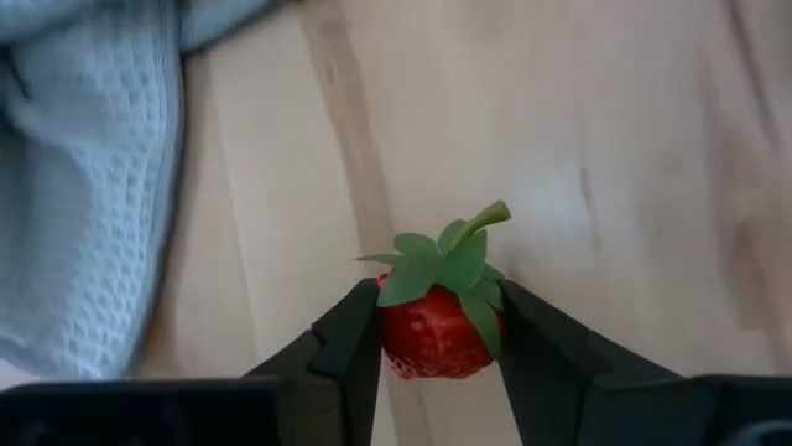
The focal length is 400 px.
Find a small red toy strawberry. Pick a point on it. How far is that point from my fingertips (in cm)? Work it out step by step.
Where the fingertips would meet: pixel (436, 297), depth ~ 11.0 cm
Small red toy strawberry: pixel (431, 333), depth ~ 8.8 cm
Forward = object depth - fingertip depth = 8.8 - 11.0 = -2.2 cm
Right of the fingertips ~ -0.3 cm
Down from the fingertips ~ 0.4 cm
Straight-line distance = sqrt(forward**2 + right**2 + down**2) = sqrt((-2.2)**2 + (-0.3)**2 + 0.4**2) = 2.3 cm
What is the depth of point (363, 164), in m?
0.162
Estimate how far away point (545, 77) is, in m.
0.150
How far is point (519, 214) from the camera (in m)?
0.147
